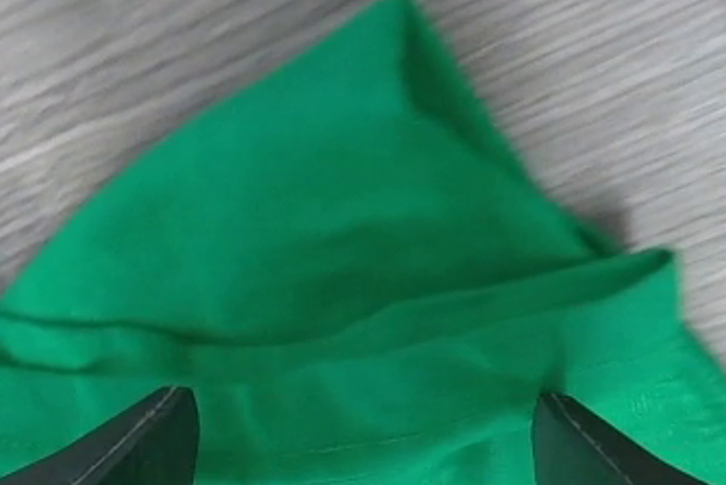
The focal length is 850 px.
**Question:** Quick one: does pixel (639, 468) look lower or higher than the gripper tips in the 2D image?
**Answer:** Lower.

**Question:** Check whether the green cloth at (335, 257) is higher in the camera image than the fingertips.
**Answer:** Yes.

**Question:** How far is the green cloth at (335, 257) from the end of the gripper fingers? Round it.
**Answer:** About 3 centimetres.

